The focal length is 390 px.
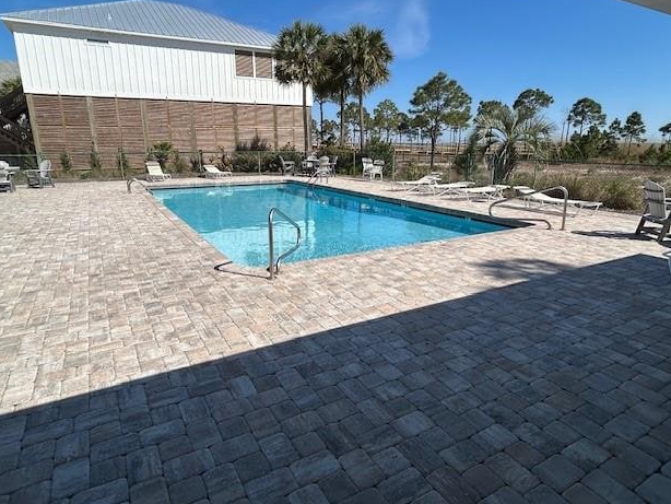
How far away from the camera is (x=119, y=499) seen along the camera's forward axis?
178 cm

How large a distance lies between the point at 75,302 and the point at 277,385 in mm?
2655

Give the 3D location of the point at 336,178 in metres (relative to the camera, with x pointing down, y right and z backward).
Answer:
(-3.31, 0.03, -17.77)

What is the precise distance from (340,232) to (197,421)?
24.6 ft

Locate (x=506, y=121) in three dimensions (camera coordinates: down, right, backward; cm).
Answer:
(-415, 545, -1253)

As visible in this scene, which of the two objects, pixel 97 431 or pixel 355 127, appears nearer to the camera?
pixel 97 431

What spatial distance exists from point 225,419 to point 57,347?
5.83 ft

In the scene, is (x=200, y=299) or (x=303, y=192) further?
(x=303, y=192)

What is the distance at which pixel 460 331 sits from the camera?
3.39 m

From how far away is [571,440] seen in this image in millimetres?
2155

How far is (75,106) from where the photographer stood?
61.1ft

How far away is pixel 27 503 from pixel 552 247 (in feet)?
21.6

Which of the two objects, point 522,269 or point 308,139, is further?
point 308,139

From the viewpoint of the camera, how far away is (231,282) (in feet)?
15.0

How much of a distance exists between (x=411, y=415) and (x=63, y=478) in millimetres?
1807

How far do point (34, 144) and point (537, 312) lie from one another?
23.2 meters

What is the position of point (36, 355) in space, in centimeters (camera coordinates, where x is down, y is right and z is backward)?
(79, -226, -300)

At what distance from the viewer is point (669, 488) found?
72.6 inches

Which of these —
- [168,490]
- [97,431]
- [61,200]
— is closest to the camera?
[168,490]

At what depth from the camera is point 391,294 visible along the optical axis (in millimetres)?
4250

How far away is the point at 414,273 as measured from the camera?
4.94 metres

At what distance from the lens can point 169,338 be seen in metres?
3.25

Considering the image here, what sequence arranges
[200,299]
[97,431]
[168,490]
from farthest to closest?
1. [200,299]
2. [97,431]
3. [168,490]
